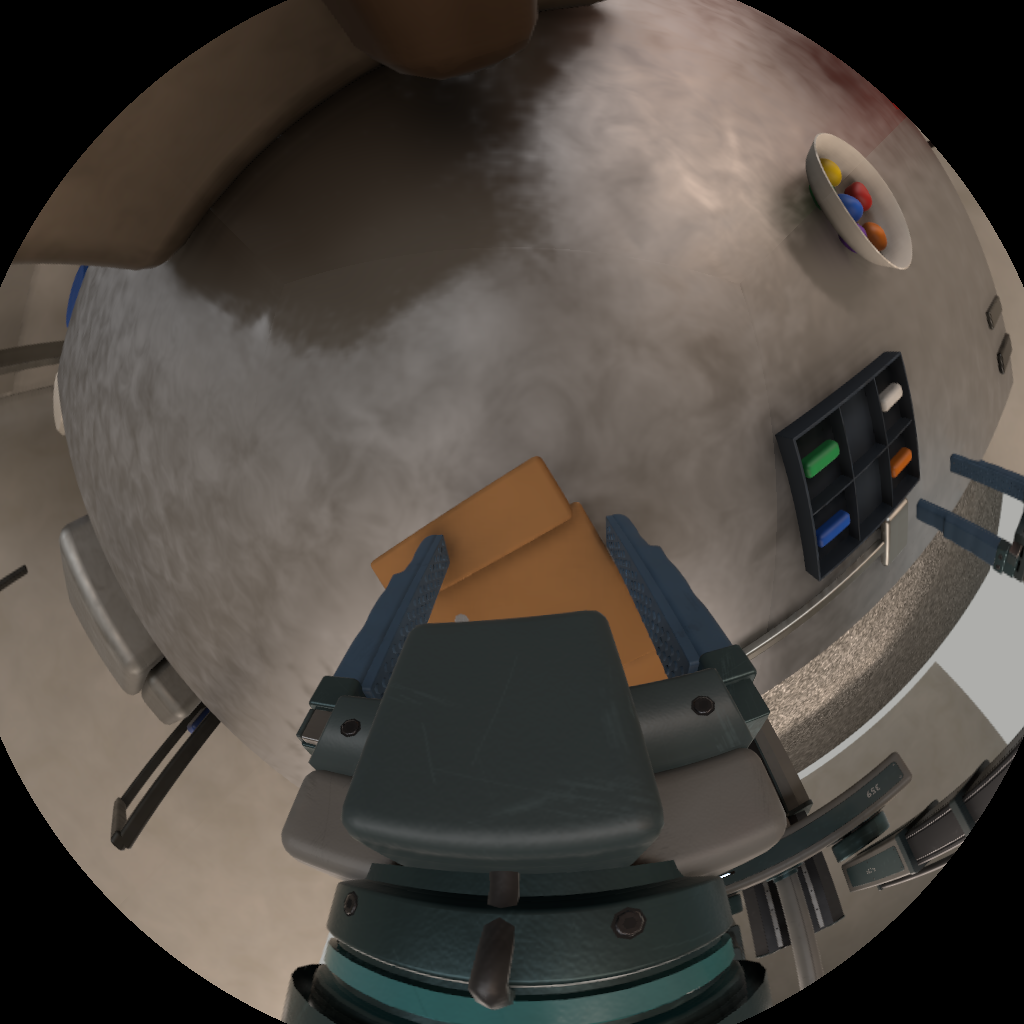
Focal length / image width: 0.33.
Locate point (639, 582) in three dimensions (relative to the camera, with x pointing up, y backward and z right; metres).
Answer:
(-0.025, -0.112, 0.045)

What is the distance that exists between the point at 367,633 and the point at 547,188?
1.015 feet

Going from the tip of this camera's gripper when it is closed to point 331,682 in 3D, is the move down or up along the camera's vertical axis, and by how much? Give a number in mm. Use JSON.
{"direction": "down", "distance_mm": 31}

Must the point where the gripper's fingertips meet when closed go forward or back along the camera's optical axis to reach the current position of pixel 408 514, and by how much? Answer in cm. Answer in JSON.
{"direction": "forward", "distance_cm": 10.1}

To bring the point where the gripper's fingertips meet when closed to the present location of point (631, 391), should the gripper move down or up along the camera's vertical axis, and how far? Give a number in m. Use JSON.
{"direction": "up", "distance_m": 0.102}

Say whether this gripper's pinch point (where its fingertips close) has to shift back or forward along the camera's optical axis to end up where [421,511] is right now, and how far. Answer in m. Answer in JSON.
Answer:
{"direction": "forward", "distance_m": 0.099}

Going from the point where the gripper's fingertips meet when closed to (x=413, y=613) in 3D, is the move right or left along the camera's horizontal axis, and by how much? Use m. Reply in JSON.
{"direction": "left", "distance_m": 0.042}

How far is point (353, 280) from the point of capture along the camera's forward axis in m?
0.208

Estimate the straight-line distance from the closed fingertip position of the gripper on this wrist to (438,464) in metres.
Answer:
0.118

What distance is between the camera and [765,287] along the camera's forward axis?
182 millimetres

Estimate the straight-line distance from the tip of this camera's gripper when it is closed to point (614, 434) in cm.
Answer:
12.1

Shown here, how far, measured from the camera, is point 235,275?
7.90 inches

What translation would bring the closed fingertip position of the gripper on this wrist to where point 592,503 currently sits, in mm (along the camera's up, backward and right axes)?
(21, -87, 55)

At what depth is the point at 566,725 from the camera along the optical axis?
3.0 cm

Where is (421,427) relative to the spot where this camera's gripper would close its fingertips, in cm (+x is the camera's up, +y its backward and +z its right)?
(7.8, -7.7, -7.6)

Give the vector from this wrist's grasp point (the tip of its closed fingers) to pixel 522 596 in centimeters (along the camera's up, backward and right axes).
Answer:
(-3.2, -1.0, -0.1)

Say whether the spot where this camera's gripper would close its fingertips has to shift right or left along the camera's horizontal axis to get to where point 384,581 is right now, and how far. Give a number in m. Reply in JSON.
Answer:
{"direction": "left", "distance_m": 0.081}

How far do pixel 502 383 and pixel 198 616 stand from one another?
0.575 metres

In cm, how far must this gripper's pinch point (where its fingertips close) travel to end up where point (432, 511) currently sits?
12.2

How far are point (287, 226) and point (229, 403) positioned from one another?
0.187 meters
